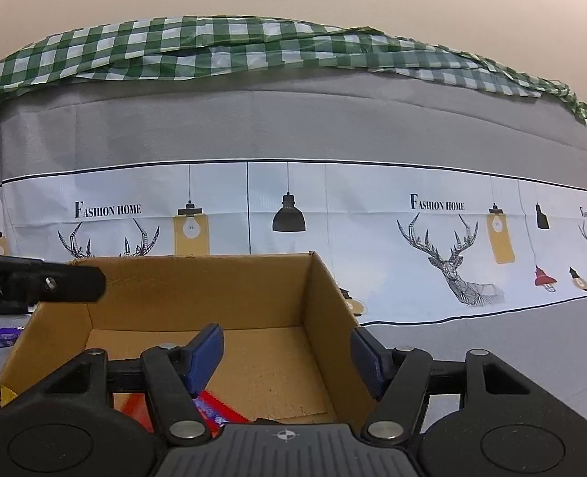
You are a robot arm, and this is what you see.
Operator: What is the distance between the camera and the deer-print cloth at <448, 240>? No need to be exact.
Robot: 0.60m
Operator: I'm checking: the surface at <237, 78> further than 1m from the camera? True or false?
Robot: false
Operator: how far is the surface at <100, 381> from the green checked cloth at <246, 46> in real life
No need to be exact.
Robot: 0.59m
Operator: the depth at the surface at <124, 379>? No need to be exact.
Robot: 0.08m
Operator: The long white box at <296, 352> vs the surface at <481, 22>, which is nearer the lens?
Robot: not in view
